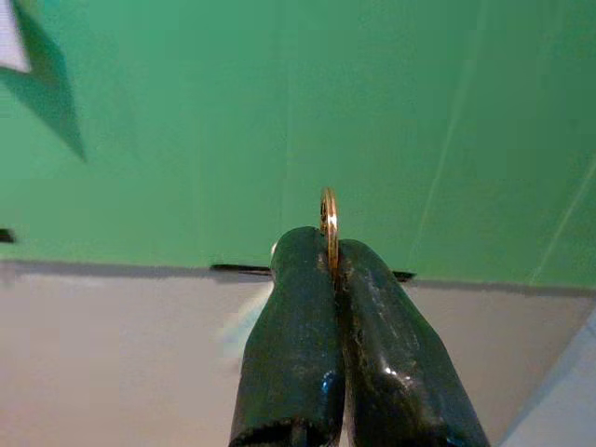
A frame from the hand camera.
1. the depth at the point at (487, 100)?
(a) 9.9 in
(b) 35.0 in
(c) 65.8 in
(d) 18.6 in
(a) 9.9 in
2. the depth at the point at (304, 370)?
(a) 2.2 in
(b) 4.2 in
(a) 2.2 in
3. the depth at the point at (211, 103)?
(a) 6.3 in
(b) 10.0 in
(b) 10.0 in
4. the depth at the point at (415, 106)?
(a) 5.7 in
(b) 10.0 in
(b) 10.0 in
5. the depth at the point at (107, 258)?
(a) 13.6 in
(b) 7.4 in
(c) 24.8 in
(a) 13.6 in
